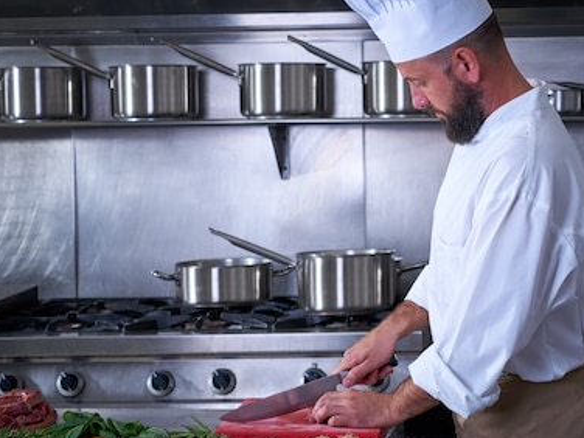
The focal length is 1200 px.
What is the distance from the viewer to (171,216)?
451 centimetres

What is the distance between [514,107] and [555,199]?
22 centimetres

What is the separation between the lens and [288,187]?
4452 mm

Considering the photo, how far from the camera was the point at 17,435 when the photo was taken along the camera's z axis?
2149 mm

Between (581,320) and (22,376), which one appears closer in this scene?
(581,320)

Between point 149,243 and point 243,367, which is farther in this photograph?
point 149,243

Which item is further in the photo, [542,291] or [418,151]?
[418,151]

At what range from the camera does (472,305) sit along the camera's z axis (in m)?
2.07

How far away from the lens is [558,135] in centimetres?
223

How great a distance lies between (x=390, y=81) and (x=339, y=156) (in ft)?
1.45

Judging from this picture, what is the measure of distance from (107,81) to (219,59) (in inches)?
17.0

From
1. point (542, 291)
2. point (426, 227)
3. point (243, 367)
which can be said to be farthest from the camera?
point (426, 227)

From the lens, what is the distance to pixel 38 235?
15.0 feet

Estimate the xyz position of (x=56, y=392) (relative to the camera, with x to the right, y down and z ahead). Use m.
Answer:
(-0.73, 0.54, 3.75)

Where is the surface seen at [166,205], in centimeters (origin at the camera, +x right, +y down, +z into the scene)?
(-47, -5, 451)

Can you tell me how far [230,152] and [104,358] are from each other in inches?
42.2

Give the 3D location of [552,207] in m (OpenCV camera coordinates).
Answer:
(0.46, -0.02, 2.11)

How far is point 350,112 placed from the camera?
4.41 metres

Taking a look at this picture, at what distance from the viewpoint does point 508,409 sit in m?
2.31

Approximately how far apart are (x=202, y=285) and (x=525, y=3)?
1.52m

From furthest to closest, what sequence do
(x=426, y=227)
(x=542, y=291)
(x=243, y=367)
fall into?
(x=426, y=227) > (x=243, y=367) > (x=542, y=291)

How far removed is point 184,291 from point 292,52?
1052 mm

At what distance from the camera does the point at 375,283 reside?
3741mm
